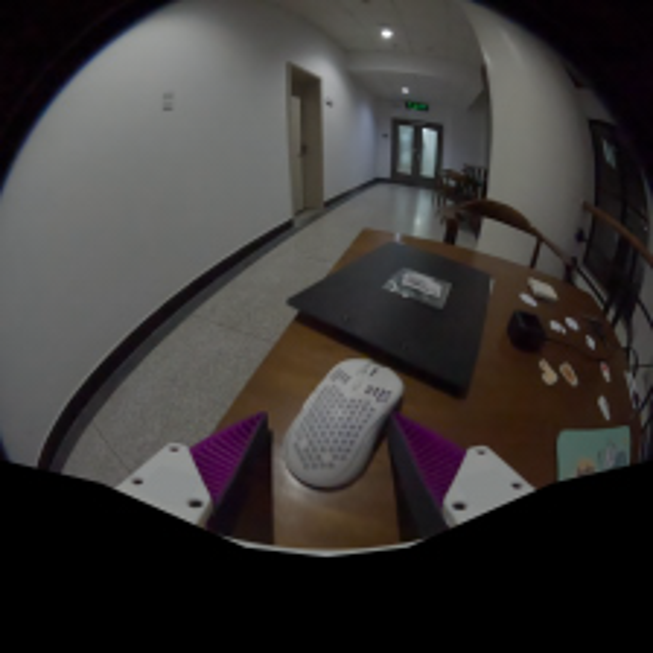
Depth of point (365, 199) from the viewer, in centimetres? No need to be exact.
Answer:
429 cm
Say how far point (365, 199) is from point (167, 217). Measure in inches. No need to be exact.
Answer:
151 in
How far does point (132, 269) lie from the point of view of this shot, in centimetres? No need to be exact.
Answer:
116 cm
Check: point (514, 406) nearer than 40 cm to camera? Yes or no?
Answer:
yes
